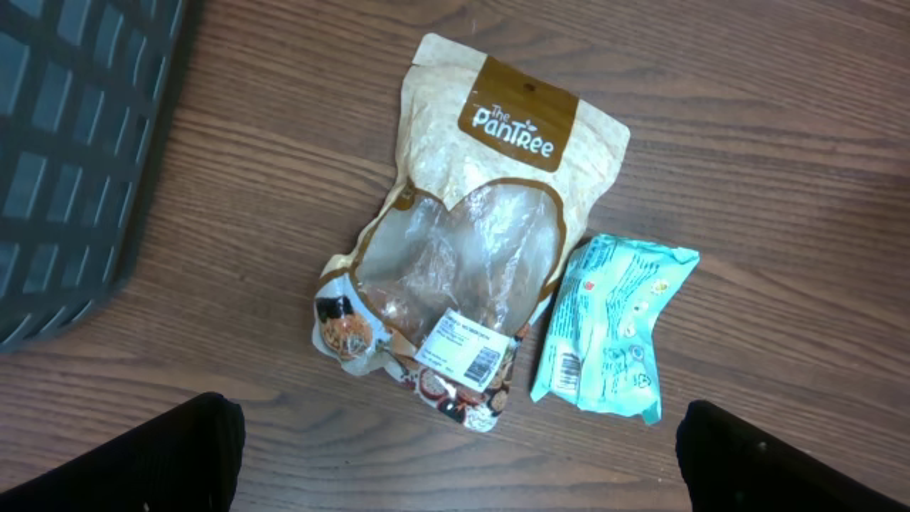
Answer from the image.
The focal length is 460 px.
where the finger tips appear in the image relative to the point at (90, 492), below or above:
above
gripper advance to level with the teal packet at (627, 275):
18.1cm
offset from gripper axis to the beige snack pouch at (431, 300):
1.4cm to the left, 7.2cm down
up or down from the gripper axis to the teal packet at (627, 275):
down
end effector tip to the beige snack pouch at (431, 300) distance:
17.9cm
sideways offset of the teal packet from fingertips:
10.6cm to the right
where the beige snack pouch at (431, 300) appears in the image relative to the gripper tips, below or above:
above
